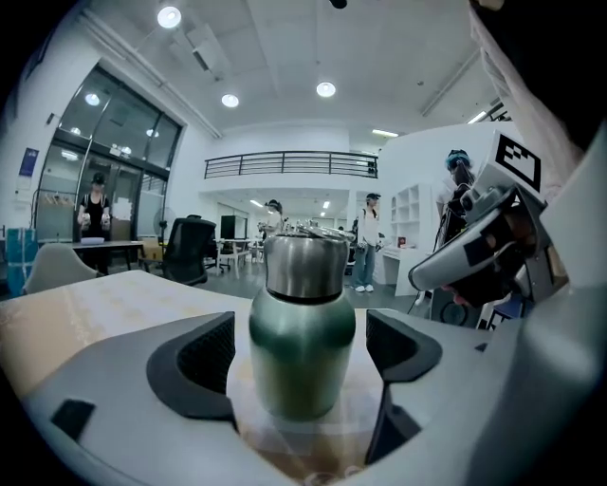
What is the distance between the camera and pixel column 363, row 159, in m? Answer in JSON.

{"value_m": 4.112}

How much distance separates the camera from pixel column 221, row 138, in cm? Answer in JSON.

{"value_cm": 430.7}

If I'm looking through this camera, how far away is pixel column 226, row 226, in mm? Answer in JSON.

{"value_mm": 2542}

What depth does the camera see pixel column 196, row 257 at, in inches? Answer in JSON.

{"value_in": 44.2}

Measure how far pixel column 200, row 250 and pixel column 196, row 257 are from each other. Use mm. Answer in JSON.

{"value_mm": 79}

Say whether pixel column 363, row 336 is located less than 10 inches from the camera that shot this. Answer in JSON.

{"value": true}

